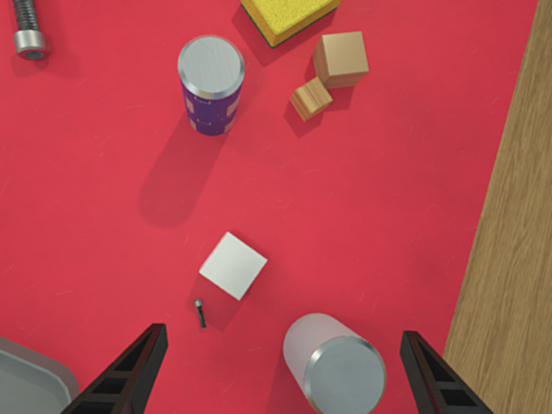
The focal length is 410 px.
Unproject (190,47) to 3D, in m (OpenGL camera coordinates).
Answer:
(-0.068, 0.126, -0.320)

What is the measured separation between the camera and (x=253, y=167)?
45.7 centimetres

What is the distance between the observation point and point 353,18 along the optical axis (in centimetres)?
48.8

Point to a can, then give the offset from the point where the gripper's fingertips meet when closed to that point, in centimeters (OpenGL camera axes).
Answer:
(334, 366), offset (4.7, -8.8, -20.0)

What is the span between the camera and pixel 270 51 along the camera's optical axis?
469mm

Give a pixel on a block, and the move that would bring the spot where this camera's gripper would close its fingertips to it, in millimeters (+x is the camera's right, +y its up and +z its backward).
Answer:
[233,266], offset (-45, -11, -253)

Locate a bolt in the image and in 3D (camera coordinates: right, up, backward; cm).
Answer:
[200, 312], at (-8.0, -11.2, -43.1)

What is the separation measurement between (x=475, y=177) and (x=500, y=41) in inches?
7.06

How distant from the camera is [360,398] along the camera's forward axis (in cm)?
34.8

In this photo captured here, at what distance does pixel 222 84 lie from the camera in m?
0.322

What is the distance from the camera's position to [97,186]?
43.0 centimetres

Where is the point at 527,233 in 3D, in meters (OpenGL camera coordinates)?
(0.863, -0.090, -1.395)

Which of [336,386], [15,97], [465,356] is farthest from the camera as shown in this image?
[465,356]

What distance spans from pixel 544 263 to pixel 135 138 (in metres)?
1.466

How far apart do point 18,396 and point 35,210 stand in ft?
0.609

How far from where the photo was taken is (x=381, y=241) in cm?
47.6

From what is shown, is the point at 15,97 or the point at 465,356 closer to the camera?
the point at 15,97

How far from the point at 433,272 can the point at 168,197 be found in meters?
0.320

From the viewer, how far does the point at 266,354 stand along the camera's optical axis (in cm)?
44.7

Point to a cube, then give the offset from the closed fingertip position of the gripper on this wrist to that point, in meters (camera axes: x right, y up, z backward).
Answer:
[340, 59], offset (0.066, 0.204, -0.288)

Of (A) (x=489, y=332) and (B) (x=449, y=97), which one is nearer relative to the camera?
(B) (x=449, y=97)
